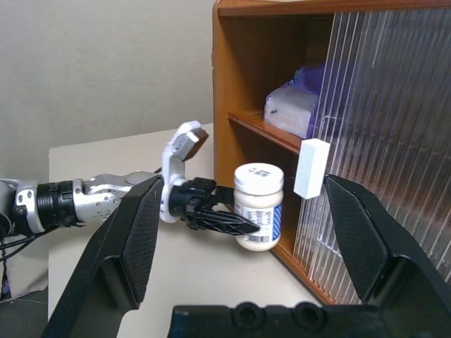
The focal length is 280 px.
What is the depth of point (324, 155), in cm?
24.9
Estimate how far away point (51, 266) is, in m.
0.344
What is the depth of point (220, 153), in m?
0.431
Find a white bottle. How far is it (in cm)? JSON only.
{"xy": [258, 181], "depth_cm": 29.8}
